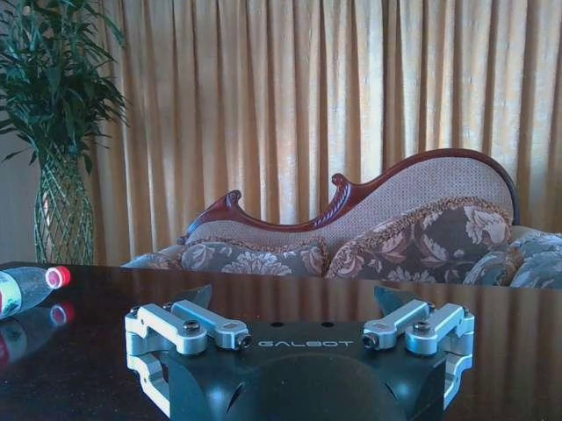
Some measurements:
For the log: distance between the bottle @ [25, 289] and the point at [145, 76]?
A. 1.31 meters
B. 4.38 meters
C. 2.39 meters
C
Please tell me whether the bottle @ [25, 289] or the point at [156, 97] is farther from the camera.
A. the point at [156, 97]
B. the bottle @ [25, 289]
A
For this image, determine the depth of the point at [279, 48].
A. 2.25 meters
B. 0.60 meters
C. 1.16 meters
A
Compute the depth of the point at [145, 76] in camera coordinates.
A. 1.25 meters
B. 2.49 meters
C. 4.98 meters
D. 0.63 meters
B
